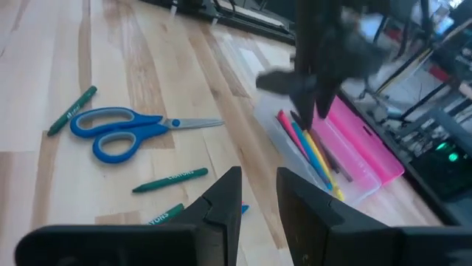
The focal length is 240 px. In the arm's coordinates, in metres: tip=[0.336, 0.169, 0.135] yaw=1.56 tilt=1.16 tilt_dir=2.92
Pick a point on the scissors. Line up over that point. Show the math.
Scissors: at (121, 127)
Going straight down, the gripper lands at: (171, 265)
Offset right in the image ≈ -0.086 m
Offset up in the image ≈ 0.133 m
Image right, in the arm's axes = (cos(yaw), sin(yaw)) = (cos(1.56), sin(1.56)) = (0.011, 1.000)
Image up, in the arm's axes = (-sin(yaw), cos(yaw)) = (-1.000, 0.011)
Move = offset right × image right + offset up × image up = -0.086 × (0.011, 1.000) + 0.133 × (-1.000, 0.011) = (-0.134, -0.085) m
Target = tip + move = (0.336, 0.169) + (-0.134, -0.085) = (0.202, 0.084) m
Length of the move = √((-0.134)² + (-0.085)²) = 0.159 m
Lined up before moving (within 0.02 m)? 0.159 ≥ 0.02, so no
